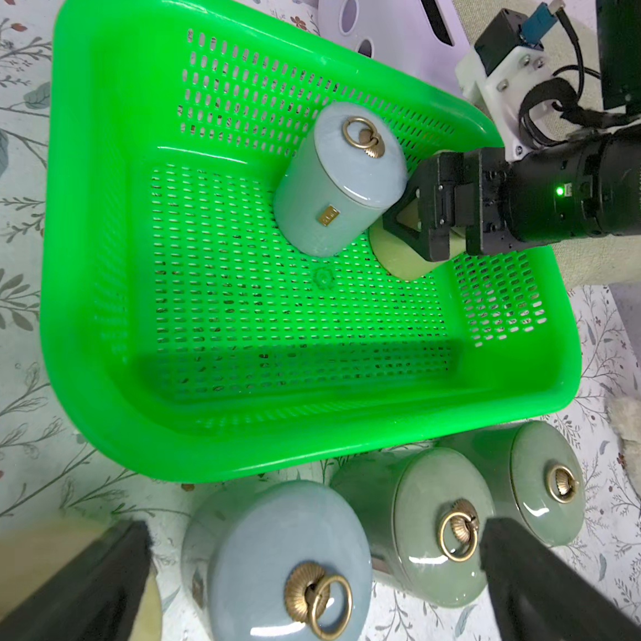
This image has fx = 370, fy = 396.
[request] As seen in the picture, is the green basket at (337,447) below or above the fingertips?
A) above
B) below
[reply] A
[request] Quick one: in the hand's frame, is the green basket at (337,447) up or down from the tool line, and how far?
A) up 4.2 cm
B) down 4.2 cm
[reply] B
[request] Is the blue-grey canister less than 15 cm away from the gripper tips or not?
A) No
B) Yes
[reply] A
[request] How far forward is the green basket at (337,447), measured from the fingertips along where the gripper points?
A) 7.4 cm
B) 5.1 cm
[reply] A
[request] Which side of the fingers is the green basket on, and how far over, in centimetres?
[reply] Right 0.6 cm
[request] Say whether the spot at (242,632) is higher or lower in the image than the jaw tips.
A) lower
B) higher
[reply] A
